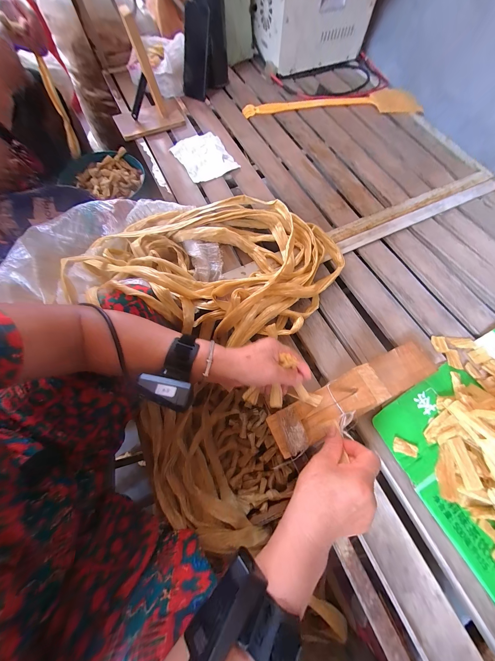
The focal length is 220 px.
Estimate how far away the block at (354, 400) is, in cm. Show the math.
Edge pixels: (275, 440), (426, 354)
Actual size: about 22.9 cm
Size in the image = sqrt((426 - 275)^2 + (440 - 354)^2) = 174 px
Distance from the camera = focal length * actual size / size in the image = 220 * 22.9 / 174 = 29.0 cm
